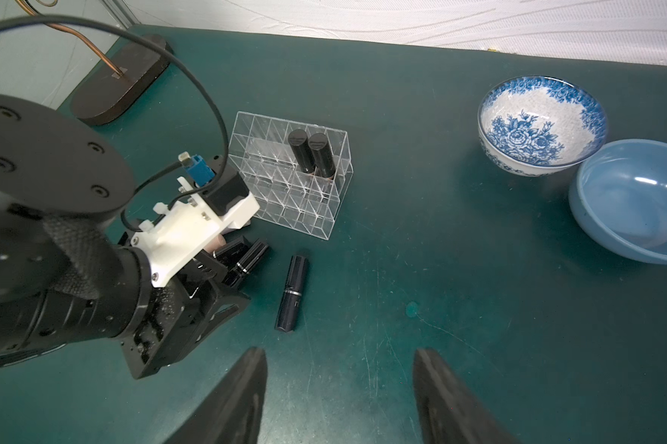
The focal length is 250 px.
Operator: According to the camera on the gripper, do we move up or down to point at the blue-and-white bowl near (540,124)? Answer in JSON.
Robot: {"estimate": "up"}
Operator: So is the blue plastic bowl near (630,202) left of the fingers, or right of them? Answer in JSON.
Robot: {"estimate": "right"}
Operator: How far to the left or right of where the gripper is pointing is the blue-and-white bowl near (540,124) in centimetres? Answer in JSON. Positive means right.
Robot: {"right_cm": 24.6}
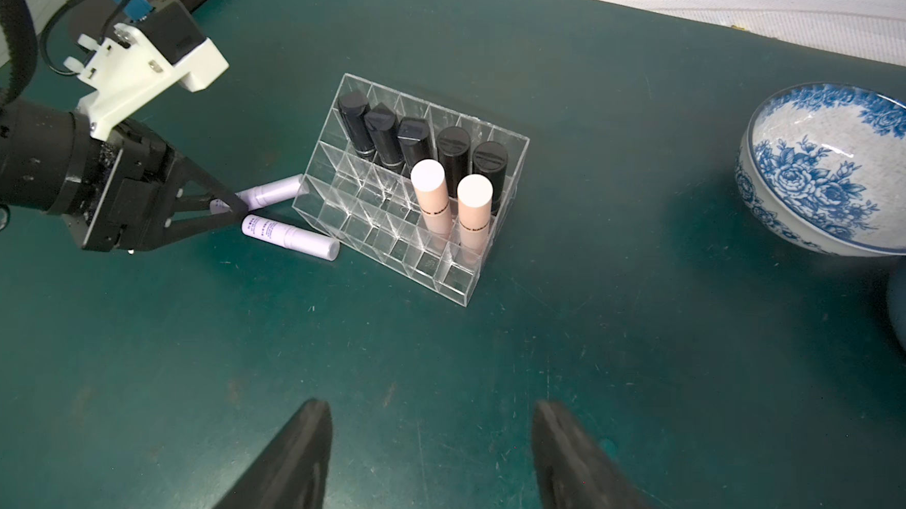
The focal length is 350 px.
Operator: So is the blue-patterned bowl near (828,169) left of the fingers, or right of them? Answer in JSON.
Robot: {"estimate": "right"}
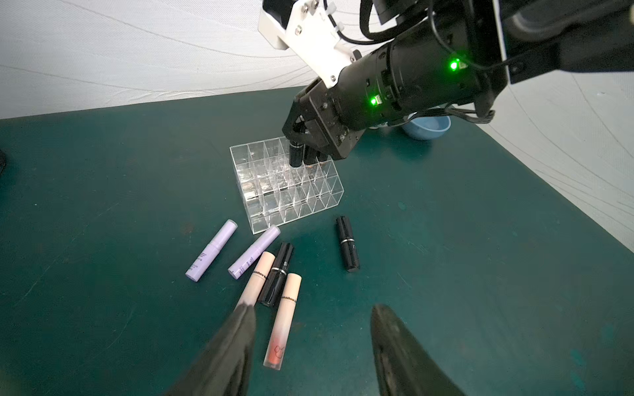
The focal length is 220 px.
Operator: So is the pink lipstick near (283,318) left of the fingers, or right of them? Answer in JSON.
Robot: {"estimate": "left"}
